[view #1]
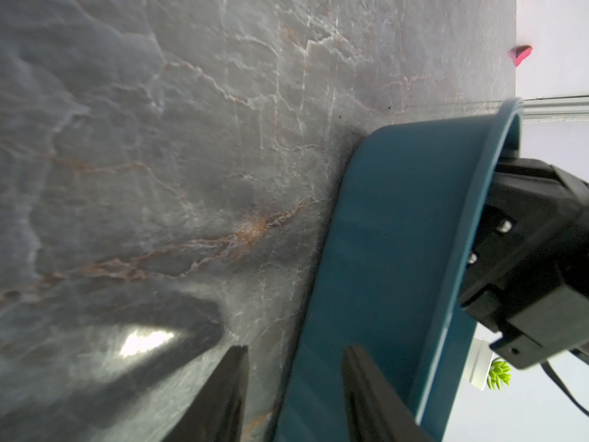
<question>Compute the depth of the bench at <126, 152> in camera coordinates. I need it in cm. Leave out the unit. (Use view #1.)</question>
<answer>6.6</answer>
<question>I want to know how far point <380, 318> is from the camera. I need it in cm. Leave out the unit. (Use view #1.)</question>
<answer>10.3</answer>
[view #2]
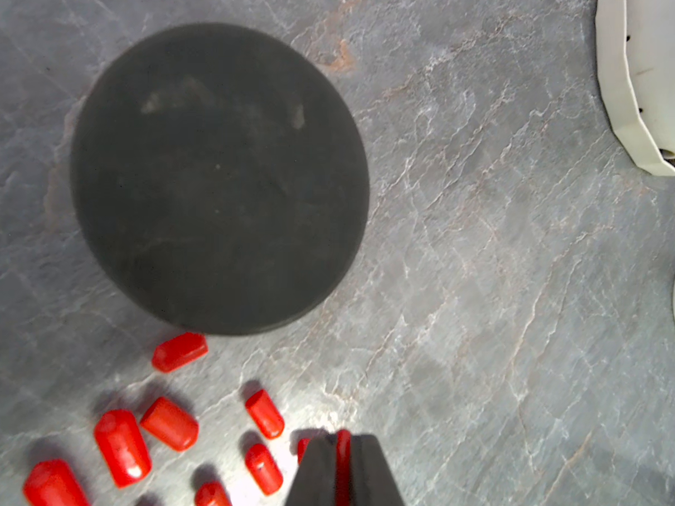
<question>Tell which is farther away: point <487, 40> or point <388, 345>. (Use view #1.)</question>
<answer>point <487, 40></answer>
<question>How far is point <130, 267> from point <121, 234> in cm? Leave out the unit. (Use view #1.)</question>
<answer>1.0</answer>
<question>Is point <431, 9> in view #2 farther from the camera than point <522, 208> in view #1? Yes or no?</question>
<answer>yes</answer>
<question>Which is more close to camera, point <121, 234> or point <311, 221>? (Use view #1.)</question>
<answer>point <121, 234></answer>
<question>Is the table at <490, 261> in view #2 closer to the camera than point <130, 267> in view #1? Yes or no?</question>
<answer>no</answer>
